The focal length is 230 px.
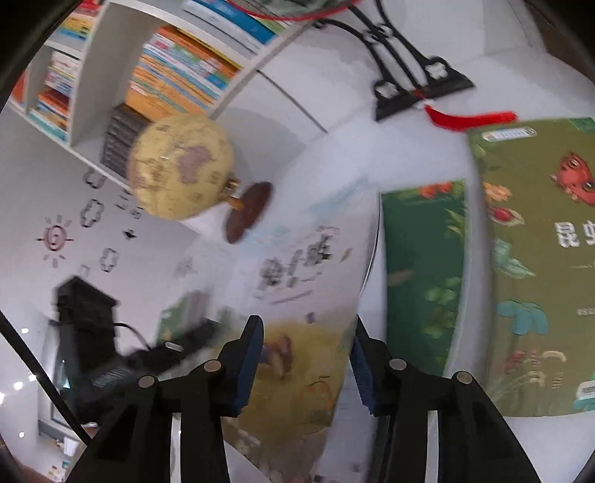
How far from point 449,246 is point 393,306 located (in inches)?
2.20

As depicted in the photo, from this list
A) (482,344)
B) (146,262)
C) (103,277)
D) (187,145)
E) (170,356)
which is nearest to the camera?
(482,344)

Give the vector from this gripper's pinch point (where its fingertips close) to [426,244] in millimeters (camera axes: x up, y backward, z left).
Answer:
(50, -13, -86)

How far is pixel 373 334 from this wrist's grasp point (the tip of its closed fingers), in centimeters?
5.0

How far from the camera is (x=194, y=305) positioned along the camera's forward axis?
1.182ft

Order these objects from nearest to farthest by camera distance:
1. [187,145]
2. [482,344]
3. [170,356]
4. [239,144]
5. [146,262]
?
1. [482,344]
2. [170,356]
3. [187,145]
4. [239,144]
5. [146,262]

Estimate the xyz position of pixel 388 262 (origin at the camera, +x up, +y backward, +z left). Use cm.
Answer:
(0.1, -15.9, -6.5)

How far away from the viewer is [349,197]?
23.1 cm

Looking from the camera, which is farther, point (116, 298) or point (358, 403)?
point (116, 298)

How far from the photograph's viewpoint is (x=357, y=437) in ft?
0.37

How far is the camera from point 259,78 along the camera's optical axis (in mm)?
286

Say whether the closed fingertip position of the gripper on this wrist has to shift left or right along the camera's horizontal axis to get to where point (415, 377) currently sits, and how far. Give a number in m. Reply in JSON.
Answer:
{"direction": "right", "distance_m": 0.040}

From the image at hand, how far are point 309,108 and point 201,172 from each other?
214mm

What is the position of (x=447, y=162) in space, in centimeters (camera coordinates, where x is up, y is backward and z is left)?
(9.1, -15.9, -13.2)

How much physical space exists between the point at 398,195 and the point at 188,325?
35.1 cm

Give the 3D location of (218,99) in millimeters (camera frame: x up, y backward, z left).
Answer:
(299, -318, 149)

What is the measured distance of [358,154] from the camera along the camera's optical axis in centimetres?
26.3

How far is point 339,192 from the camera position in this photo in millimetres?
254

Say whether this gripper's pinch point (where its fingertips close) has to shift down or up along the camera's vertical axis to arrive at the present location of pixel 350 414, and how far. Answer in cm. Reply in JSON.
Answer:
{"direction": "down", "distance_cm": 6.3}

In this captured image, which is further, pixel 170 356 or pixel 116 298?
pixel 116 298

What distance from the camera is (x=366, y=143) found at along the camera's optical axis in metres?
0.26

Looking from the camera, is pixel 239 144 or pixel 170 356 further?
pixel 239 144

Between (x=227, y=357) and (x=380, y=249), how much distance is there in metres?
0.13

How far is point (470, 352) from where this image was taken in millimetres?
95

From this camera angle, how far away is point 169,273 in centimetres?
158.8

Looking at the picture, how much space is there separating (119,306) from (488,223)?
1.82 m

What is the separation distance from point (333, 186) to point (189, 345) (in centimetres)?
23.2
